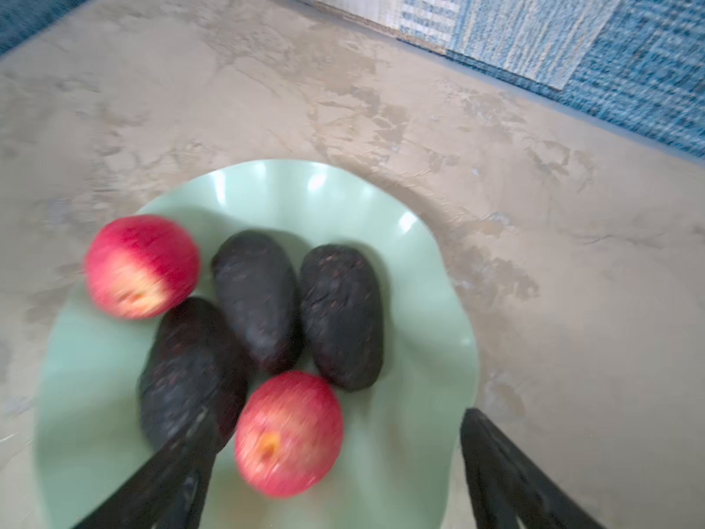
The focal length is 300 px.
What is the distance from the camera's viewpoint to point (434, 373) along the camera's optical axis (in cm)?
16.5

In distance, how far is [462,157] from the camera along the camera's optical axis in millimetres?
285

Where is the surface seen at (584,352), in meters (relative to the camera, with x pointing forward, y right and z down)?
(0.218, 0.163, 0.058)

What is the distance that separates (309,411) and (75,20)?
55.3cm

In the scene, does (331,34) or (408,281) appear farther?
(331,34)

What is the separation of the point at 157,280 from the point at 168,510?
0.109 metres

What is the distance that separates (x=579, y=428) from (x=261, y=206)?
253 millimetres

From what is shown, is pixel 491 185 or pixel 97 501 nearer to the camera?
pixel 97 501

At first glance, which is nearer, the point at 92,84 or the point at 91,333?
the point at 91,333

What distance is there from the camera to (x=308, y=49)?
1.139 ft

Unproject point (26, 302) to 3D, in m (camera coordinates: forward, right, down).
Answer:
(0.228, -0.264, 0.029)

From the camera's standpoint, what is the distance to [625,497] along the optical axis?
18.7 cm

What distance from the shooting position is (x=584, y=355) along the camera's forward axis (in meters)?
0.218

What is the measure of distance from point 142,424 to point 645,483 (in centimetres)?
29.6

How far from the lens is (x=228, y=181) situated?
20.5cm

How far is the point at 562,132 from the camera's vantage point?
29.6 cm

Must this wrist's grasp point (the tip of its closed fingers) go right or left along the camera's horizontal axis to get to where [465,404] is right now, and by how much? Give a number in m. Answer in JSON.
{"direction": "right", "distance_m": 0.060}

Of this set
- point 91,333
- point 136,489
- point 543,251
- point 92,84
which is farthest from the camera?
point 92,84

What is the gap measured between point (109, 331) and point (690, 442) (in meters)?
0.365

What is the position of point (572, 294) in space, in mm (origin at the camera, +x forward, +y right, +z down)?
(235, 167, 21)

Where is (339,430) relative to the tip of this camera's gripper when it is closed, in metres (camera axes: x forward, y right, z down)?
(0.066, -0.002, 0.034)

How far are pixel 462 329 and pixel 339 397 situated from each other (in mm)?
91

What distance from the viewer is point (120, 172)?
278mm

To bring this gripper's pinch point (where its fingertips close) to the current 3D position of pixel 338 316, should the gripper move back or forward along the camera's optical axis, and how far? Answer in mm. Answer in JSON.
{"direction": "forward", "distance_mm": 82}

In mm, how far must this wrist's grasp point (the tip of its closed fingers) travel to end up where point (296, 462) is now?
72

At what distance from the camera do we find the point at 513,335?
222 millimetres

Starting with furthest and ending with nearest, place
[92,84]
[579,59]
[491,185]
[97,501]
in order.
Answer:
[92,84] → [579,59] → [491,185] → [97,501]
